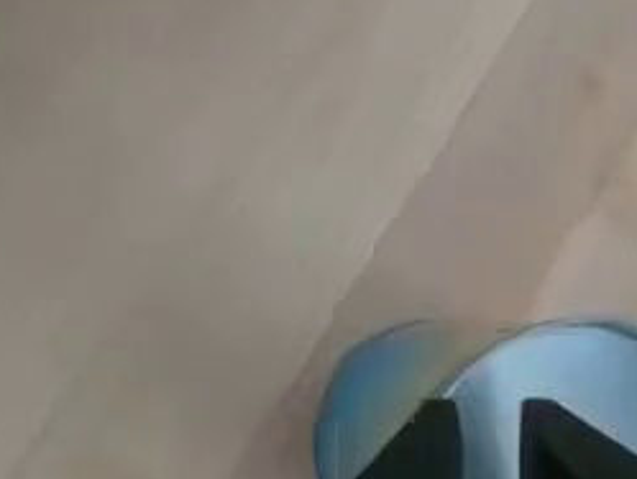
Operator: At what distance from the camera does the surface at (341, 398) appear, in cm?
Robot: 22.3 cm
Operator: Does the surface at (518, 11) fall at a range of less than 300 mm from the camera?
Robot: Yes
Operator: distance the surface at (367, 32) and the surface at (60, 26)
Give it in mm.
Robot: 82 mm
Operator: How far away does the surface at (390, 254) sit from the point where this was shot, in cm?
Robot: 23.5 cm
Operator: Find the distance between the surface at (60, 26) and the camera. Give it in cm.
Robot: 22.9 cm
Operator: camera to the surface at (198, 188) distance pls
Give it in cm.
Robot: 22.9 cm
